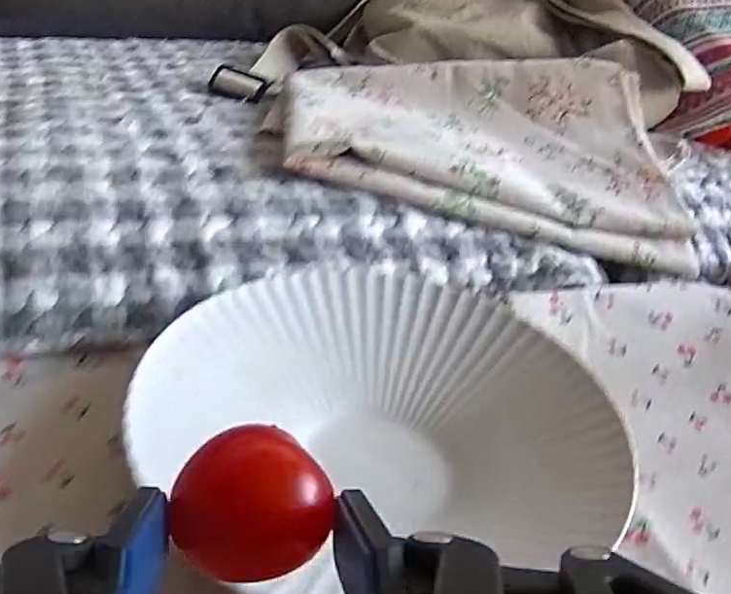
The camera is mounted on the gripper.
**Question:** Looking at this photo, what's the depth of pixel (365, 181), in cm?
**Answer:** 45.1 cm

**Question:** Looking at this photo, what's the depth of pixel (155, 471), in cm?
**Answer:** 25.4 cm

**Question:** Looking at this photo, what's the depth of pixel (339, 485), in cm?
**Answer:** 31.2 cm

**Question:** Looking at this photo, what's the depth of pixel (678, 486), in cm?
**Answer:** 34.3 cm

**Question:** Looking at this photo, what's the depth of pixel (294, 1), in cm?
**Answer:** 79.3 cm

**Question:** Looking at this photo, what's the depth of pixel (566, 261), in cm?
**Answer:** 45.5 cm

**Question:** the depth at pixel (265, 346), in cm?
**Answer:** 35.0 cm

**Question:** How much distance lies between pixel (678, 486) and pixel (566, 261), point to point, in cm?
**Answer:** 16.7 cm

